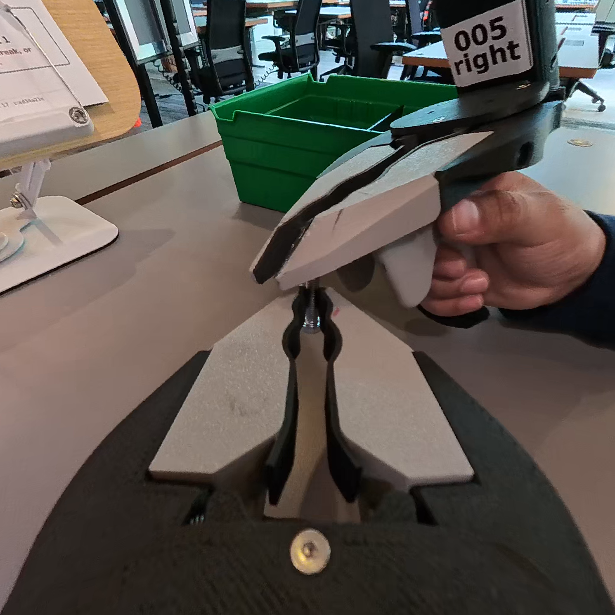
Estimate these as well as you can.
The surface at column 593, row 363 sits 9 inches from the camera.
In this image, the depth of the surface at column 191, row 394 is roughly 3 inches.
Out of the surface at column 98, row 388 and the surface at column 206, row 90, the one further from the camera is the surface at column 206, row 90.
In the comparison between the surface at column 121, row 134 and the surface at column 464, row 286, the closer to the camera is the surface at column 464, row 286.
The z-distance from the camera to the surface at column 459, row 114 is 6 inches.
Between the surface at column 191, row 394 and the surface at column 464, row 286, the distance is 7 inches.
